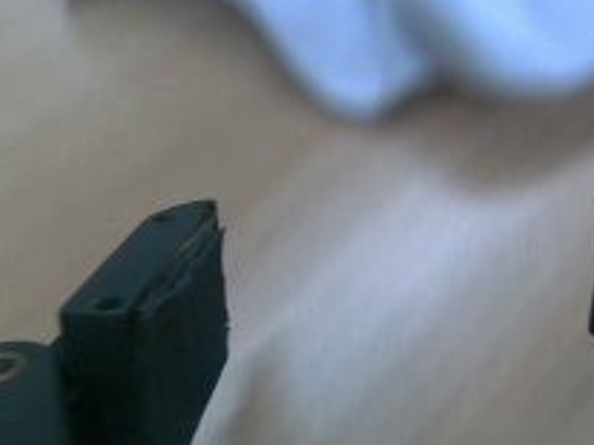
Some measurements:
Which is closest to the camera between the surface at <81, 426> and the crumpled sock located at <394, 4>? The surface at <81, 426> is in front.
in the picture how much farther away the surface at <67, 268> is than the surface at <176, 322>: My estimate is 2.4 inches.
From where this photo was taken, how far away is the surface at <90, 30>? About 7.0 inches.
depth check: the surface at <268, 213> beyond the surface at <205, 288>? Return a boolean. True
